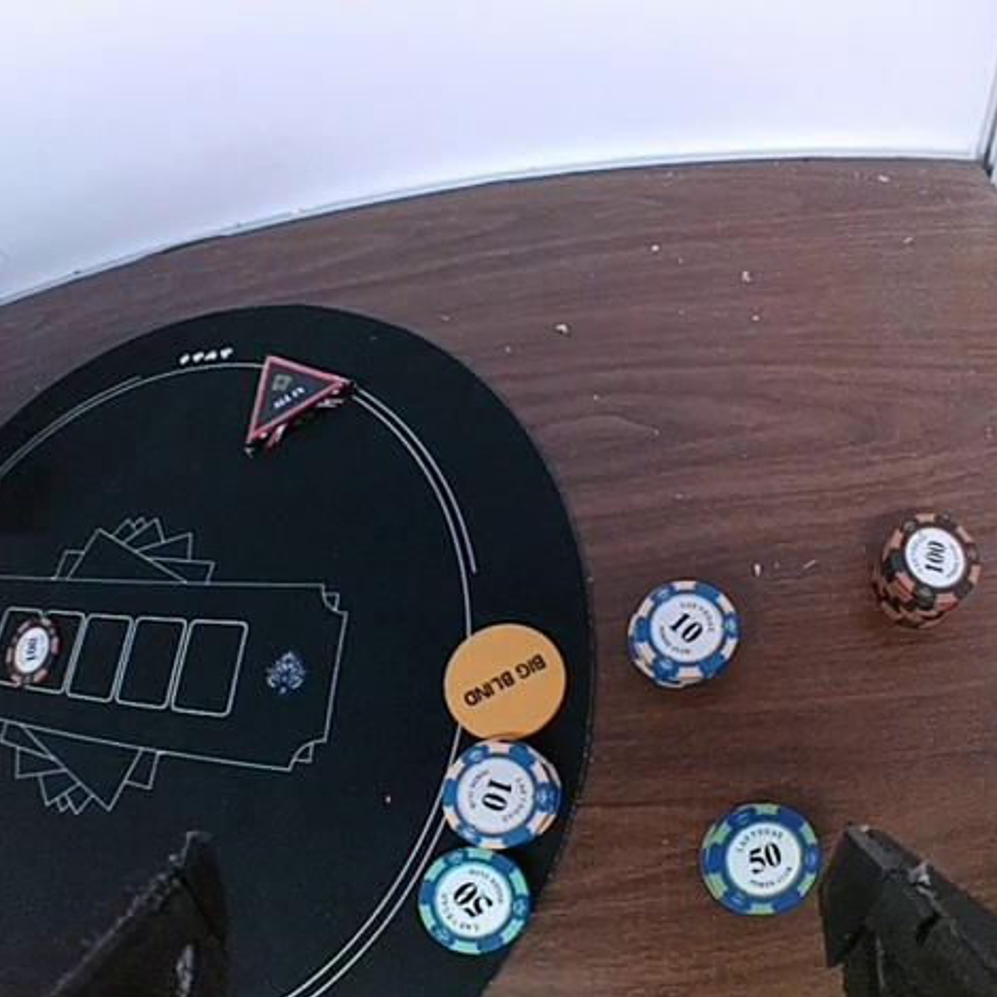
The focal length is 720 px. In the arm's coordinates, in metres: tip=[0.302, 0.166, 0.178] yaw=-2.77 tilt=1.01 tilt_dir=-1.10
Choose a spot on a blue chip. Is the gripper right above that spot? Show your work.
Blue chip: pixel (760, 853)
Going straight down, the gripper lands at: (611, 911)
Offset right in the image ≈ 0.054 m
Offset up in the image ≈ 0.015 m
Image right, in the arm's axes = (cos(yaw), sin(yaw)) = (cos(-2.77), sin(-2.77)) = (-0.932, -0.363)
Image up, in the arm's axes = (-sin(yaw), cos(yaw)) = (0.363, -0.932)
Move = offset right · image right + offset up · image up = 0.054 · (-0.932, -0.363) + 0.015 · (0.363, -0.932) = (-0.045, -0.034) m
New position = tip + move = (0.302, 0.166) + (-0.045, -0.034) = (0.257, 0.132) m
Distance to move = √((-0.045)² + (-0.034)²) = 0.056 m
Lined up (within 0.02 m)? 0.056 ≥ 0.02, so no
